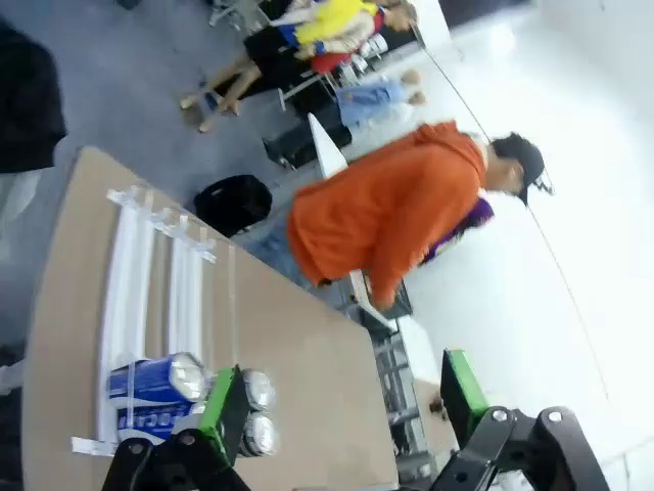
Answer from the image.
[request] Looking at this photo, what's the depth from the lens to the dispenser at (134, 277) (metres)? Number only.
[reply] 0.482
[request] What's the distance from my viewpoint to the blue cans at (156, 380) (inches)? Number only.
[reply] 13.4
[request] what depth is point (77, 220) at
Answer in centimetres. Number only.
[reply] 41.6
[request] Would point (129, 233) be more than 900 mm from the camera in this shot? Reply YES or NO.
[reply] NO
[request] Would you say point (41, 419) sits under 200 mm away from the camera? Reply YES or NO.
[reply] NO
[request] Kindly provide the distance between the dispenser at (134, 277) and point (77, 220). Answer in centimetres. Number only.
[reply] 11.9
